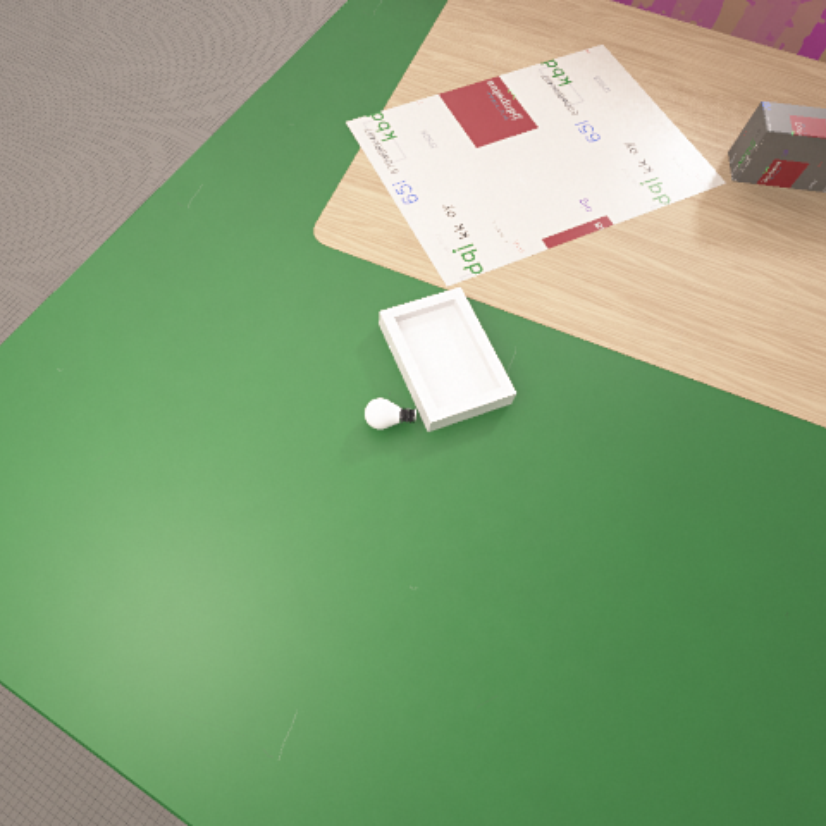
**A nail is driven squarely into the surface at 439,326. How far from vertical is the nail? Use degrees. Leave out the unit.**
0

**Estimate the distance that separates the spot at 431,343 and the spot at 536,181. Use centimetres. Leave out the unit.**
21

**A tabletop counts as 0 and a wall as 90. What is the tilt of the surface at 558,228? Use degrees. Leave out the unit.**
0

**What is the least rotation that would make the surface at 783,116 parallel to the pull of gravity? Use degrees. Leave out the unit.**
90

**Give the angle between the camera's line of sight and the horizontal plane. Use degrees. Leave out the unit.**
64

